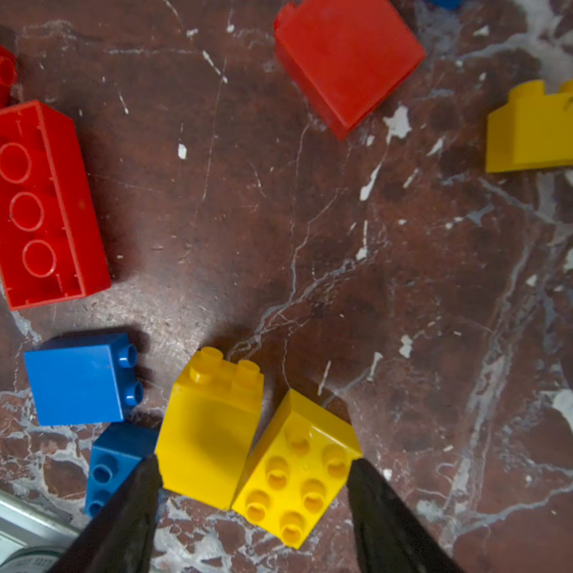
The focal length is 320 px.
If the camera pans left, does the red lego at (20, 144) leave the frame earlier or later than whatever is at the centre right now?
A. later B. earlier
A
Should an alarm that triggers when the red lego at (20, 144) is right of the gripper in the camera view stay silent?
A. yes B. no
A
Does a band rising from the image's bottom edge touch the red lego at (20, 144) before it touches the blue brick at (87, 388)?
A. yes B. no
B
